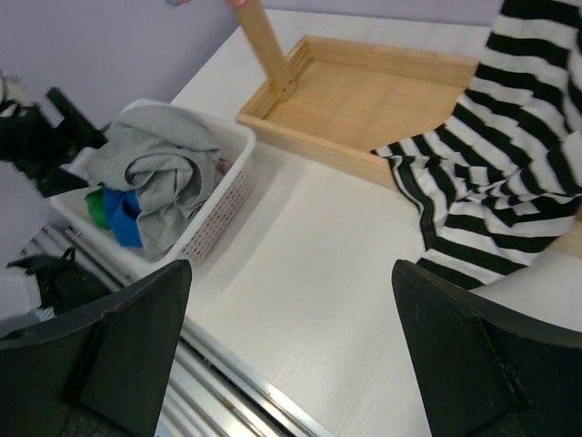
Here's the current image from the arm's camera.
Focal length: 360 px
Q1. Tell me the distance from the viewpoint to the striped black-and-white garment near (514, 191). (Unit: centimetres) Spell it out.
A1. thirty-two centimetres

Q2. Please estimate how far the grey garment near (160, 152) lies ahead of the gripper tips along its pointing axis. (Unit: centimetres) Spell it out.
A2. thirty-two centimetres

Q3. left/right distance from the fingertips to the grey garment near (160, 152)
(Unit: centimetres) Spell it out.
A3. left by nineteen centimetres

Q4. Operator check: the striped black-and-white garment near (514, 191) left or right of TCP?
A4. right

